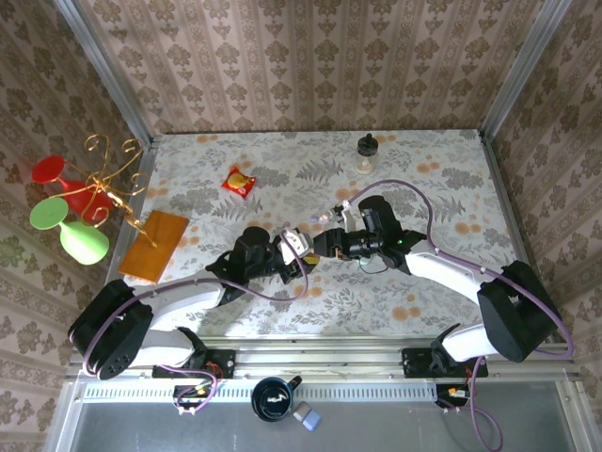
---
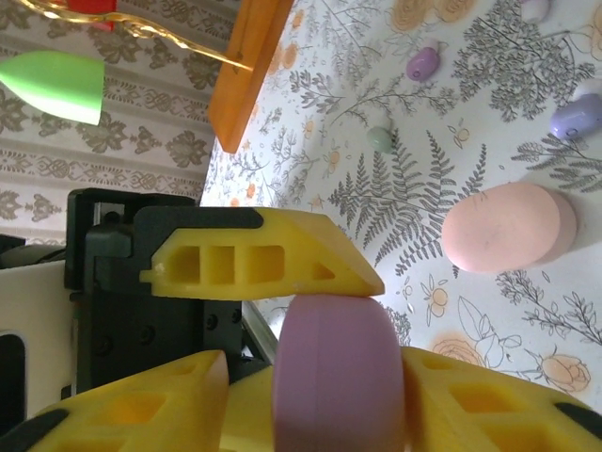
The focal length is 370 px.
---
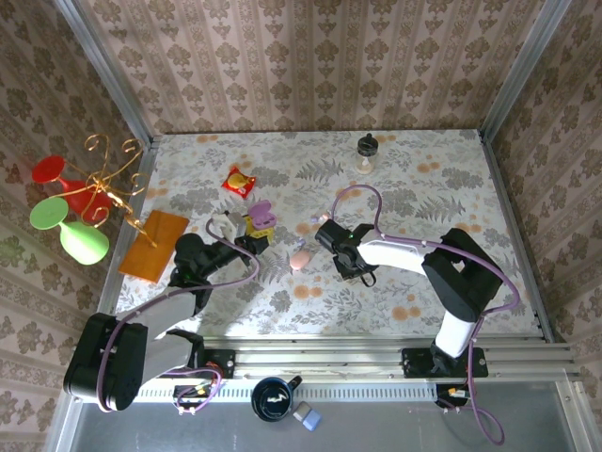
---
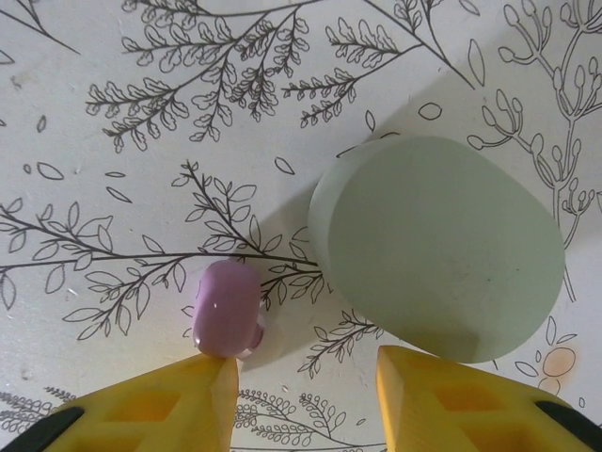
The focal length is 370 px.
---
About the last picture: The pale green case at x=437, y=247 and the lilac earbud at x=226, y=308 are 47 millimeters apart.
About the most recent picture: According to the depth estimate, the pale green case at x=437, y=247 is 71 millimeters from the camera.
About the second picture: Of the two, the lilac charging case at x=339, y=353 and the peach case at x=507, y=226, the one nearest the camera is the lilac charging case.
